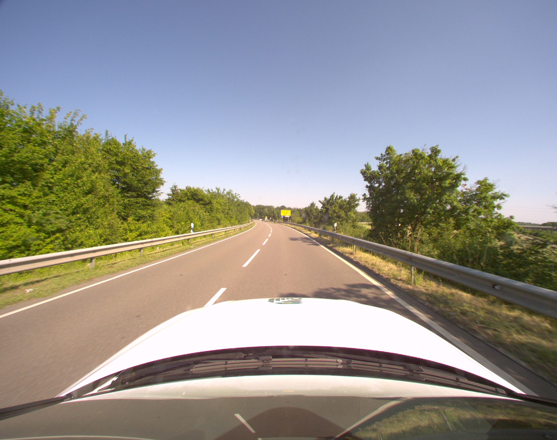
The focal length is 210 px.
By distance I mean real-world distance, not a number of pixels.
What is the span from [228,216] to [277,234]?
613 inches

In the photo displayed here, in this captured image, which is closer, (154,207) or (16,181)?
(16,181)

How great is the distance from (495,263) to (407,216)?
14.4 ft

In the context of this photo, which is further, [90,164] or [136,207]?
[136,207]

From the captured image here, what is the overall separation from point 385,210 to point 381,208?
1.90 ft

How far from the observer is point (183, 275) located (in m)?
5.75

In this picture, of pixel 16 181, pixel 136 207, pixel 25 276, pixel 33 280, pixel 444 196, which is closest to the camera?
pixel 33 280

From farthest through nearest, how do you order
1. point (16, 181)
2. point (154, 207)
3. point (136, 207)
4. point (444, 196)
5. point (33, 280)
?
point (154, 207)
point (136, 207)
point (444, 196)
point (16, 181)
point (33, 280)

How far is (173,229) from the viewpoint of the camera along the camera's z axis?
49.9ft

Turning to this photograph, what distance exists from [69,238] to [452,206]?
14929mm

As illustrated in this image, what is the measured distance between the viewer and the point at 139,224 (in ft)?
36.4

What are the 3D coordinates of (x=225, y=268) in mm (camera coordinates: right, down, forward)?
(-1791, 1532, 6581)

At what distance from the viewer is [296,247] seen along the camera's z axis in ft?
36.9

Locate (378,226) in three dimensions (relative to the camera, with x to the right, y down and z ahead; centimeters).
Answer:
(553, 45, 1196)

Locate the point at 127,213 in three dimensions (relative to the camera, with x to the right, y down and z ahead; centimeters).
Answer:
(-832, -31, 1115)

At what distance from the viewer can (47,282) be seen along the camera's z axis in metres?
4.91

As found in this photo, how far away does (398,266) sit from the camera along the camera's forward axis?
658 cm

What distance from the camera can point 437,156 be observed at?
8.05 m

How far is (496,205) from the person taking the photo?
8154mm

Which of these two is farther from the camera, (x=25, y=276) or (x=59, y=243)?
(x=59, y=243)

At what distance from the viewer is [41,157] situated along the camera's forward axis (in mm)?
6875

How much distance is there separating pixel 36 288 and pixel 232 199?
35.8 metres

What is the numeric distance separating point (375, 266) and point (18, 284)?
30.0 ft
